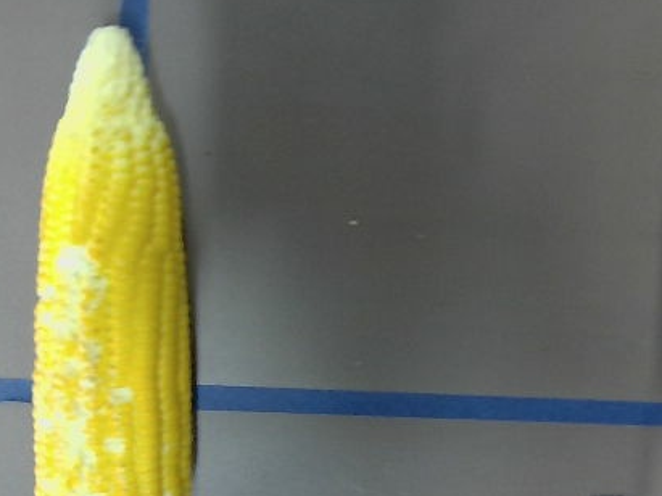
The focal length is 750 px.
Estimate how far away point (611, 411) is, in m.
0.301
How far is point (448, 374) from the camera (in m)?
0.294
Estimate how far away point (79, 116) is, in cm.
22.9
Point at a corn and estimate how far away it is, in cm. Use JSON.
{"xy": [110, 316], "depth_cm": 23.1}
